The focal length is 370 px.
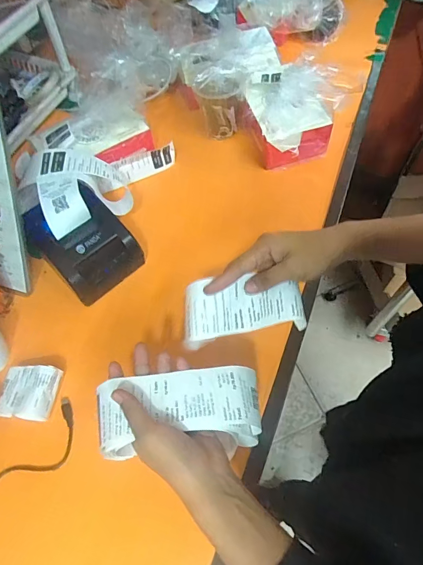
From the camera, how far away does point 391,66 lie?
99.8 centimetres

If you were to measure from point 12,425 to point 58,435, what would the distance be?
0.178 feet

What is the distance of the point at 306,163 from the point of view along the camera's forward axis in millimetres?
614

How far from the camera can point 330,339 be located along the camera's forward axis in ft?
4.36

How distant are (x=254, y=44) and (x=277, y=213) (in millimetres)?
305

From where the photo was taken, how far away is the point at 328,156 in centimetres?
60.5

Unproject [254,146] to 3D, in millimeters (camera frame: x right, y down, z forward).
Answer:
(71, -224, 602)

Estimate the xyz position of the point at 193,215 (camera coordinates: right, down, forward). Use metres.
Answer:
(-0.031, -0.114, 0.622)

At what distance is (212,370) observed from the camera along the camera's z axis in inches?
13.33

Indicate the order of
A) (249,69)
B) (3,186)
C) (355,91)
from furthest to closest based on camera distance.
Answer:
(249,69), (355,91), (3,186)

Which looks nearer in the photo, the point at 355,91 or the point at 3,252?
the point at 3,252

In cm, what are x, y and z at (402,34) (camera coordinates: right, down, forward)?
(47.3, -61.5, 90.6)

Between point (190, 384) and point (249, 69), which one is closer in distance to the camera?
point (190, 384)

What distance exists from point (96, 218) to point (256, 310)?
0.28m

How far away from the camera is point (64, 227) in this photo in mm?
494

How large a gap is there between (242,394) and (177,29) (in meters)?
0.70

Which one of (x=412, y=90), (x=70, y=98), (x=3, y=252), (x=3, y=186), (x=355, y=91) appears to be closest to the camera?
(x=3, y=186)

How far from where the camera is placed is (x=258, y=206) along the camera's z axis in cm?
64.1

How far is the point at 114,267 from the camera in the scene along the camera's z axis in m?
0.52

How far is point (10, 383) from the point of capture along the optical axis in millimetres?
434

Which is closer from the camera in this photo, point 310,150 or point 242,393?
point 242,393

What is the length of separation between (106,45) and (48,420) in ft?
2.29

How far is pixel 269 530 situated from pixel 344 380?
1.04 metres
